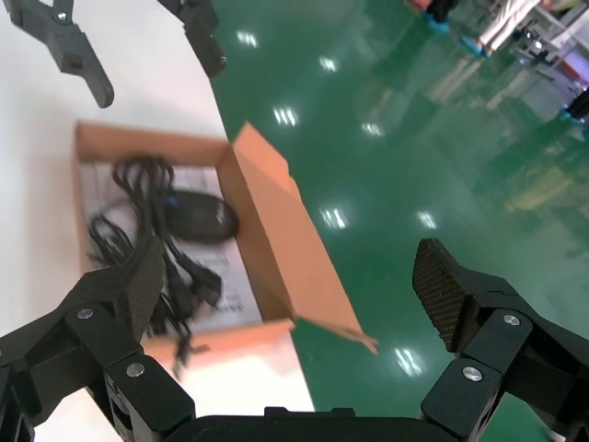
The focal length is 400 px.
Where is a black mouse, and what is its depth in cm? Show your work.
Pixel: (198, 216)
Endpoints: (165, 212), (237, 223)
Apparent span = √((237 - 165)² + (223 - 212)²) = 73 px
Real span ≈ 7.8 cm
Distance = focal length × real span / apparent span = 400 × 7.8 / 73 = 42.7 cm
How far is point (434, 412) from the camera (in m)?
0.075
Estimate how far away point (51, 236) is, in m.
0.367
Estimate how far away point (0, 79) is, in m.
0.446
